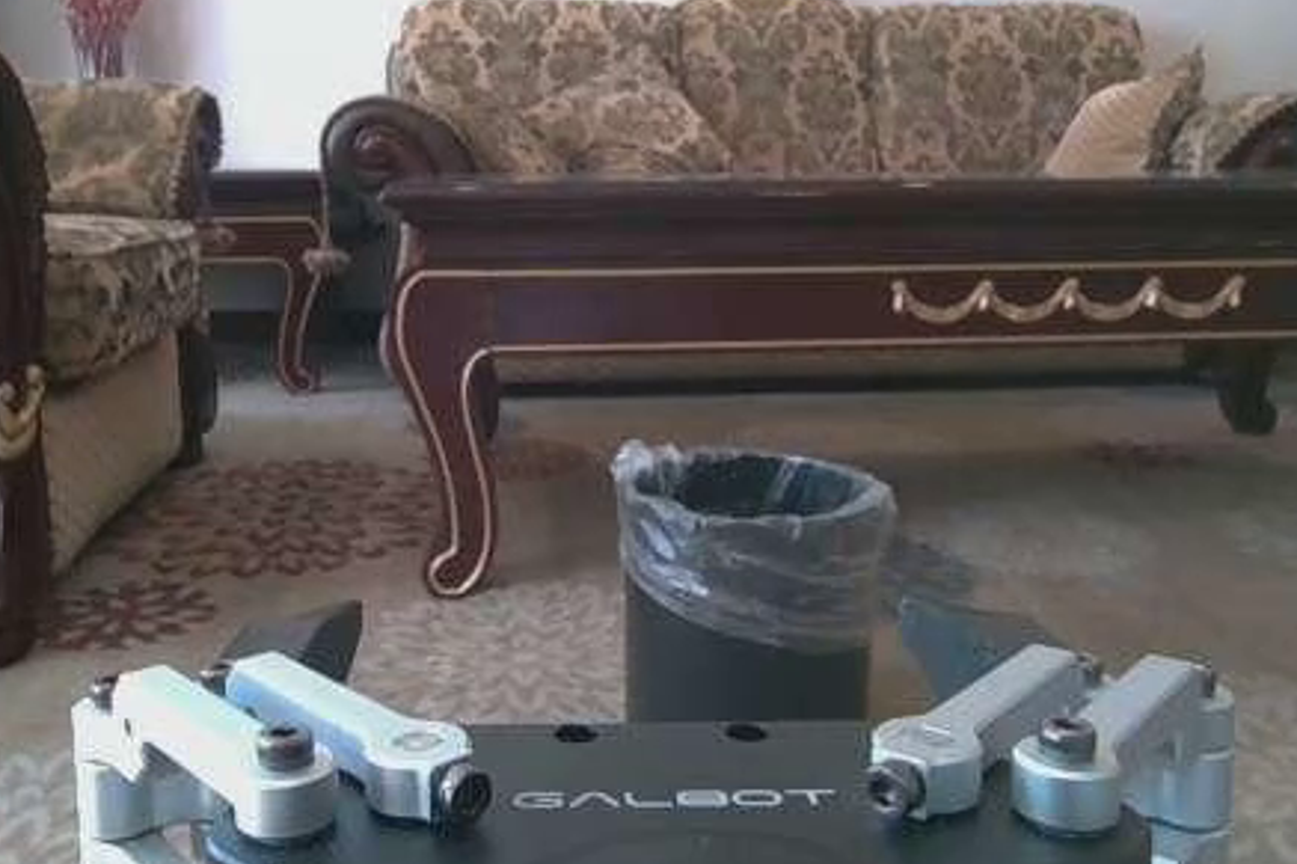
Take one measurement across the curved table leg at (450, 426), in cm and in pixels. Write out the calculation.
True size: about 37.9 cm
Endpoints: (426, 287), (478, 585)
Size in the image = sqrt((478 - 426)^2 + (585 - 287)^2) = 303 px
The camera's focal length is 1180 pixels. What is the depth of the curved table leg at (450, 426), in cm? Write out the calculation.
Depth = focal length * true size / size in the image = 1180 * 37.9 / 303 = 147.6 cm
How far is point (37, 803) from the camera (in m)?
0.993
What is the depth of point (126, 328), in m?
1.498
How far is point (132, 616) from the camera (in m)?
1.399
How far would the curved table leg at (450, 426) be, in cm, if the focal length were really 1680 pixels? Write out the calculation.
Depth = focal length * true size / size in the image = 1680 * 37.9 / 303 = 210.1 cm
